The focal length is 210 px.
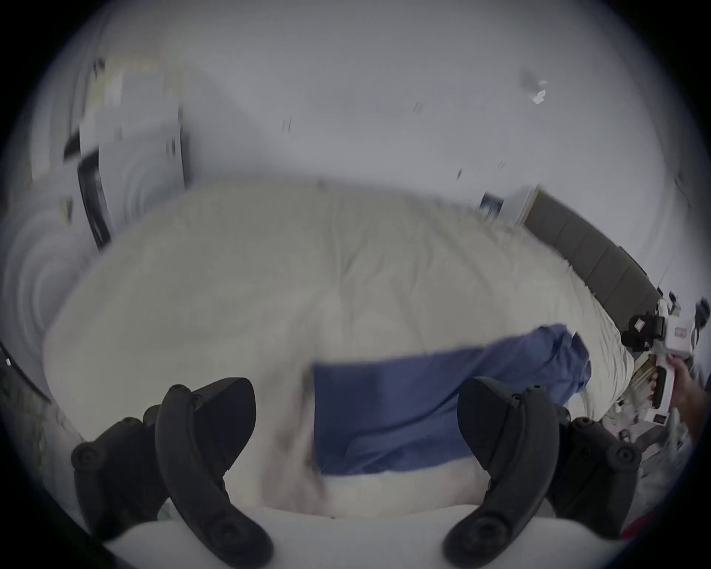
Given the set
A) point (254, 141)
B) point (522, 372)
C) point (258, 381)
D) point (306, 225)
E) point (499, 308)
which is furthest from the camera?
point (254, 141)

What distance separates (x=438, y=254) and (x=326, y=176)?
0.80 metres

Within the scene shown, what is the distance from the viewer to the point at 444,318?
0.38 m

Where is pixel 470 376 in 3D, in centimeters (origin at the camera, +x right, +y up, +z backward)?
(18.3, -14.4, -28.3)

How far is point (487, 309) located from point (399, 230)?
345 mm

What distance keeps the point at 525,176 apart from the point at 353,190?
3.860 feet

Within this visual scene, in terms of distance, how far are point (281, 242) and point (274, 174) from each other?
0.79 metres

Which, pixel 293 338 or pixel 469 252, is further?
pixel 469 252

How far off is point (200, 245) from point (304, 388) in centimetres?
43.1

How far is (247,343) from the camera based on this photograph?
27.8 cm

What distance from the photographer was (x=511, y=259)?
0.66 metres

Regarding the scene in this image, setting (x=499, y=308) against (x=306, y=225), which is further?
(x=306, y=225)

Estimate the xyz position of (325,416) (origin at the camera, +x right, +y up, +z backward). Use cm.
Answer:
(-3.7, -16.0, -22.4)

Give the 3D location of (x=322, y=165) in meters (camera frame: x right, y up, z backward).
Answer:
(-0.175, 0.637, -0.993)

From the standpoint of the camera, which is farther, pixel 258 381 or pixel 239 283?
pixel 239 283

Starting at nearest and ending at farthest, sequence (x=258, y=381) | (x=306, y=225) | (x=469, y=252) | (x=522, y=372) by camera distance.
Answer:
(x=258, y=381) → (x=522, y=372) → (x=306, y=225) → (x=469, y=252)

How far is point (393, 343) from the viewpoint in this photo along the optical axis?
32.3 cm

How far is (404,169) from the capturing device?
1.01 meters

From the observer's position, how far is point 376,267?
45.5cm

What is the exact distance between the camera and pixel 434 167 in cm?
100.1

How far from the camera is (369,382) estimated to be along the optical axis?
26.7 cm

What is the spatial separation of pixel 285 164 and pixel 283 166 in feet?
0.06

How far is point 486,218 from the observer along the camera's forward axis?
978mm
